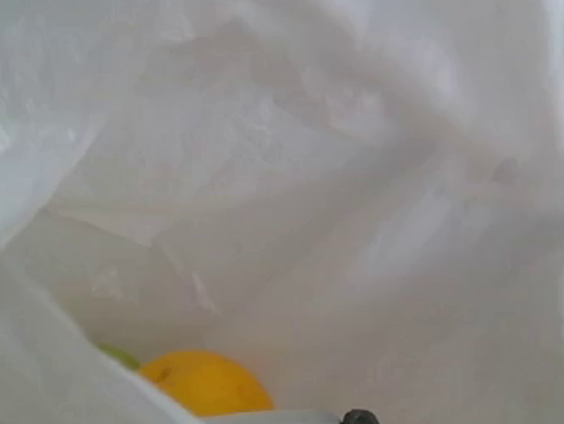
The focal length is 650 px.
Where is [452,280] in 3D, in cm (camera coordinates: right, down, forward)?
(5.8, 2.3, 21.9)

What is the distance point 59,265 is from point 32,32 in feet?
0.252

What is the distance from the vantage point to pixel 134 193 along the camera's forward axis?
227mm

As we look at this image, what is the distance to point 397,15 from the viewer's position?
0.207 metres

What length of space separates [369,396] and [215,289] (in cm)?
6.6

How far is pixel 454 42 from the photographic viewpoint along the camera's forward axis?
0.668 feet

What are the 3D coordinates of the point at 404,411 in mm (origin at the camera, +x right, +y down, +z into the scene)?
(43, 70, 227)

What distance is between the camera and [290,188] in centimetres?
22.5

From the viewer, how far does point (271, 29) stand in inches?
8.59

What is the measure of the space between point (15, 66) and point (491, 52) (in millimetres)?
147

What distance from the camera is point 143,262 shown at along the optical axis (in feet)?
0.766

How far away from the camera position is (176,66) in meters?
0.223

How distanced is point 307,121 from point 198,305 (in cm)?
7.6

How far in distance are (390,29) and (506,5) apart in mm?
36

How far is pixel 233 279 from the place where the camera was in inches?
9.21

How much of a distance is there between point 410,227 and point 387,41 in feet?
0.201

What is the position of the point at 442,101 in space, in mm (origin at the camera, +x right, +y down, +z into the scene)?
(52, -35, 206)

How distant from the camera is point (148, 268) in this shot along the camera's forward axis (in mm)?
234
